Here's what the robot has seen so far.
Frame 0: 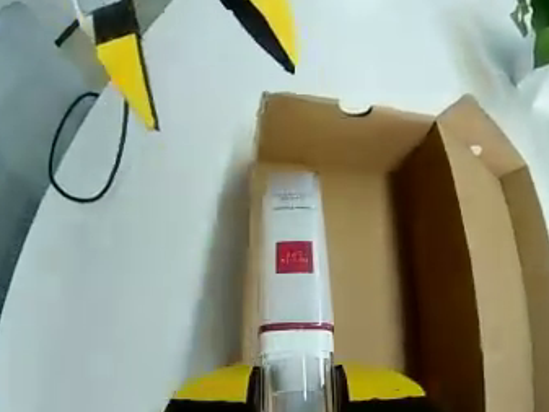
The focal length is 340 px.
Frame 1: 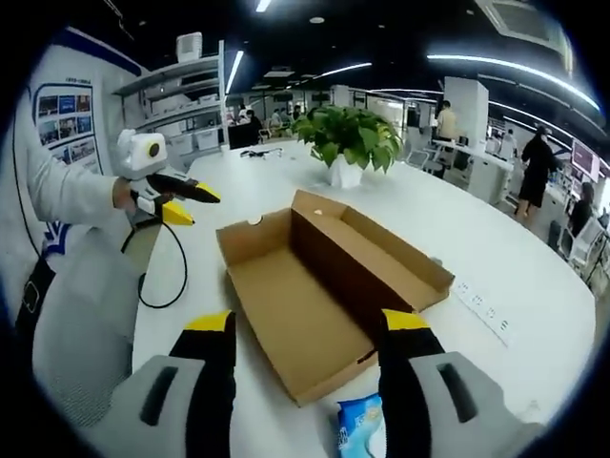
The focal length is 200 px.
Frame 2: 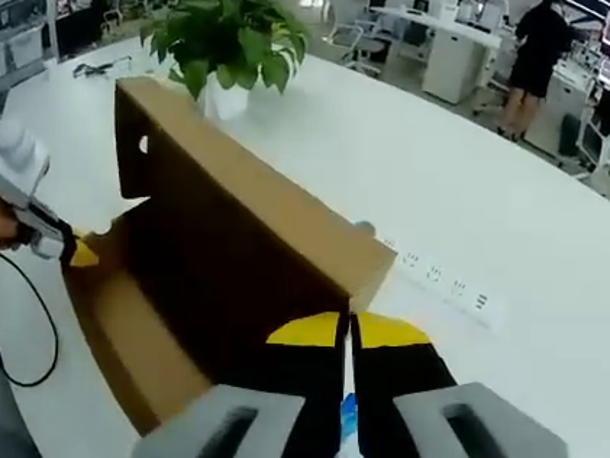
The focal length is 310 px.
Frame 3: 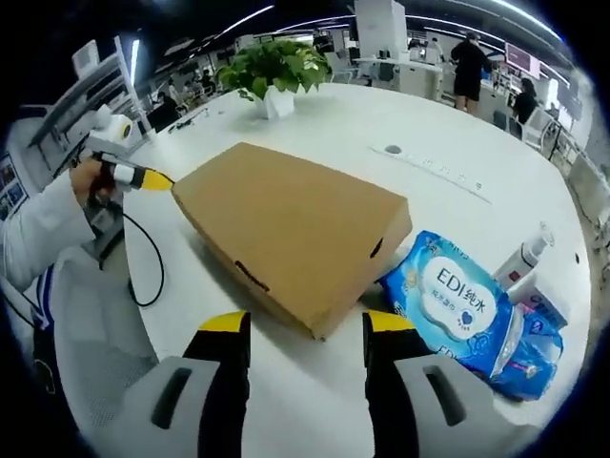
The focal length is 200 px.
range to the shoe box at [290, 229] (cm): 17
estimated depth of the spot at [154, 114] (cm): 181
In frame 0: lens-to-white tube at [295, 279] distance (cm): 13
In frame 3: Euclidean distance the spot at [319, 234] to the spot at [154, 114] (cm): 304
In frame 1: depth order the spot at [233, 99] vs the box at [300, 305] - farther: spot at [233, 99]
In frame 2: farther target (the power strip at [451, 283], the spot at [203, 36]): spot at [203, 36]
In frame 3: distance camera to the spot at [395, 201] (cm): 17
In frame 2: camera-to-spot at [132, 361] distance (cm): 30
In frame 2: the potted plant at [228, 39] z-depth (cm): 49
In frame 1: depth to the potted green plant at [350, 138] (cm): 57
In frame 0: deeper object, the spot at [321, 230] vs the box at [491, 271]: box at [491, 271]
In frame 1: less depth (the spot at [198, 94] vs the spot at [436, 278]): spot at [436, 278]
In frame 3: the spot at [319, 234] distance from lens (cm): 16
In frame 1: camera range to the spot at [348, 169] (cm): 67
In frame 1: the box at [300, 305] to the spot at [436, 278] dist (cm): 24
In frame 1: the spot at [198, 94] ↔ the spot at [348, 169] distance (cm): 467
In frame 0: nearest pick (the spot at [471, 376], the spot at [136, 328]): spot at [471, 376]
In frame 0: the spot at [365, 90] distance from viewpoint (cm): 41
